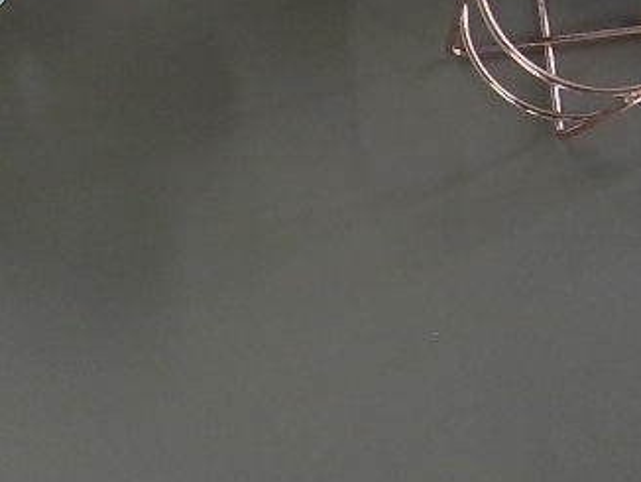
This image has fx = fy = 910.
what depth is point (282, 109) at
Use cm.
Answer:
I'd estimate 41.1 cm.
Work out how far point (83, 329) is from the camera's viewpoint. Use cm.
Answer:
It's 41.7 cm away.
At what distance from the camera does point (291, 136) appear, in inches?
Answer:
Roughly 16.2 in.
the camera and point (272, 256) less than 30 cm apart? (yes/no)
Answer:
no
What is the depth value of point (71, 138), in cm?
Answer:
The depth is 41.8 cm.
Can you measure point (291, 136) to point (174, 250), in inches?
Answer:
Roughly 2.9 in in a straight line.
